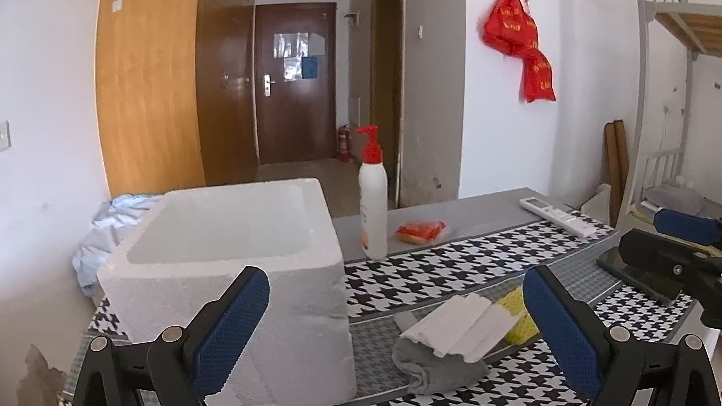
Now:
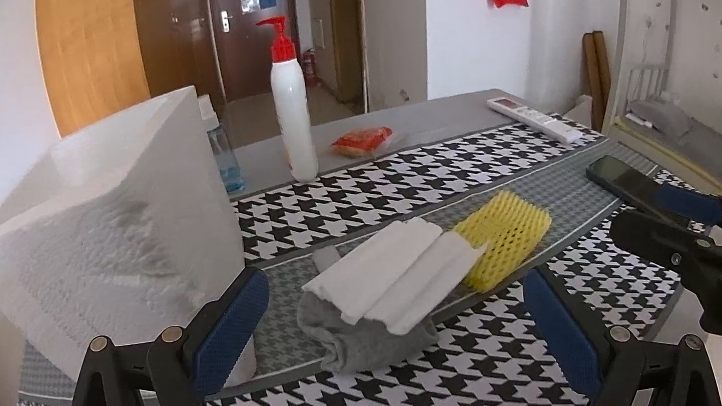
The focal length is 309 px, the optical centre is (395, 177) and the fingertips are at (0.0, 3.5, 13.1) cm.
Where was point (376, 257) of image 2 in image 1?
[454, 315]
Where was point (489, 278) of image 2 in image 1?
[523, 335]
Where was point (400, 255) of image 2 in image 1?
[466, 317]
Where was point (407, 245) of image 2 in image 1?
[472, 309]
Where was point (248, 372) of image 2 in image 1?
[349, 396]
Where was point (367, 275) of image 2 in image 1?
[447, 328]
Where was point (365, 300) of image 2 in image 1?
[449, 342]
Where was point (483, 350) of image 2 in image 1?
[518, 381]
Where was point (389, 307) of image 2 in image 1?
[463, 347]
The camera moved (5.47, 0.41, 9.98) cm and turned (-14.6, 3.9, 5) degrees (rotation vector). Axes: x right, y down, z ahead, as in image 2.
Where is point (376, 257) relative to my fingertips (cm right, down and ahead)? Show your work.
In image 1: (454, 315)
Lens distortion: too large to triangulate
Depth by eye ~ 20.1 cm
Right of the camera = (x - centre x) * depth / focal length = (376 - 395) * 20.1 / 309 = -1.2 cm
Down from the camera = (y - centre y) * depth / focal length = (257 - 177) * 20.1 / 309 = 5.2 cm
Offset = (right, down, depth) - fingertips = (-1.2, 5.2, 20.1) - (0.0, 3.5, 13.1) = (-1.2, 1.7, 7.0) cm
Between the fingers? no
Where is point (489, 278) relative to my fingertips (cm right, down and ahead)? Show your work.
In image 1: (523, 335)
Lens distortion: too large to triangulate
Depth by eye ~ 20.6 cm
Right of the camera ~ 6.7 cm
Down from the camera ~ 7.2 cm
Offset = (right, down, depth) - fingertips = (6.7, 7.2, 20.6) - (0.0, 3.5, 13.1) = (6.7, 3.7, 7.5) cm
Between the fingers? no
